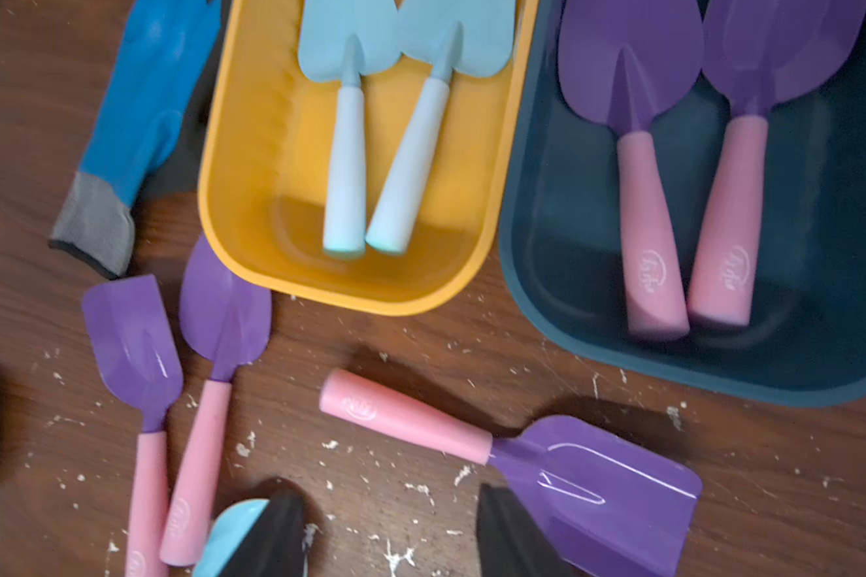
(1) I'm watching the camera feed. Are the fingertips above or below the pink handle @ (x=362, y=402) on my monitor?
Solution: Below
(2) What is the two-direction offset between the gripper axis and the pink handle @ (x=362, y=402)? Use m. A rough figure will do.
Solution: 0.01 m to the left, 0.09 m down
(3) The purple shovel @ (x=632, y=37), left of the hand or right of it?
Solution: Right
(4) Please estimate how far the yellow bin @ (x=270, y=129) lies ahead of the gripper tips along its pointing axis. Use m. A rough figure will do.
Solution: 0.24 m
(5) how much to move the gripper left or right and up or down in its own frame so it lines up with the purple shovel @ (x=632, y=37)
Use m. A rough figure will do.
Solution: 0.14 m to the right, 0.08 m up
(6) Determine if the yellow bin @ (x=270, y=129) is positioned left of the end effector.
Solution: Yep
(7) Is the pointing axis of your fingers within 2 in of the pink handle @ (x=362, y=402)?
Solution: Nope
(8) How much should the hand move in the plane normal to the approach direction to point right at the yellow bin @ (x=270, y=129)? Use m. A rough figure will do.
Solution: 0.07 m to the left, 0.03 m up
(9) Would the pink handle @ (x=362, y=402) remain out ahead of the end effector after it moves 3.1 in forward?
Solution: Yep
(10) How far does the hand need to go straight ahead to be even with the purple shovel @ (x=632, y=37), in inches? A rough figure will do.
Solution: 8 in
